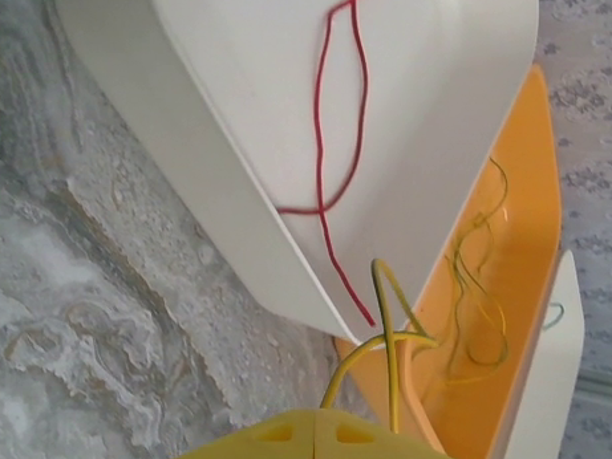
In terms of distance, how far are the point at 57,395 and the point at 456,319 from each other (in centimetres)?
42.5

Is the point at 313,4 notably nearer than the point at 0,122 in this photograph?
No

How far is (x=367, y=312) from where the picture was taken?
0.965 ft

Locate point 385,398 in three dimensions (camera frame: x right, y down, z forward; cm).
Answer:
(5.7, 12.1, 37.0)

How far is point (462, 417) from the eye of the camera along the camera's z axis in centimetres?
50.1

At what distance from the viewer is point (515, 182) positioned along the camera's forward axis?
595mm

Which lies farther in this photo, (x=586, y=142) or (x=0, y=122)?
(x=586, y=142)

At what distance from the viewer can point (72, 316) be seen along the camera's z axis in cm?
22.4

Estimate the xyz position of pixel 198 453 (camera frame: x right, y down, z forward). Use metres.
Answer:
(-0.015, 0.032, 0.073)

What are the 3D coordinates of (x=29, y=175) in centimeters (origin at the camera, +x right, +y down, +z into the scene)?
(-10.9, -2.1, 20.5)

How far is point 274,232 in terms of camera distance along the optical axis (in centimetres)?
21.6

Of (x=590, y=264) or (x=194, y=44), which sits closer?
(x=194, y=44)

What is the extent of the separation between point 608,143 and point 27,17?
1.768 ft

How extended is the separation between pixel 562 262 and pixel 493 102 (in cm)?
30.4

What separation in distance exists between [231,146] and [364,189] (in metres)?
0.211

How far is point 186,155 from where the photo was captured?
0.702 feet

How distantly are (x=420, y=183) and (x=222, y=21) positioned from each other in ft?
0.607

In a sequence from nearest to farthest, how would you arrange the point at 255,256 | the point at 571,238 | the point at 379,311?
the point at 255,256 → the point at 379,311 → the point at 571,238

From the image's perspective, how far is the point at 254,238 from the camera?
233 millimetres

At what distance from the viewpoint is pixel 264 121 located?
30.4 cm

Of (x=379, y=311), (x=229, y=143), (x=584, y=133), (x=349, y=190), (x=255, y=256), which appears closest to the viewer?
(x=229, y=143)

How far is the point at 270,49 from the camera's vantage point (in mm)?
302

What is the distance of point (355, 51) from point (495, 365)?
1.145 feet
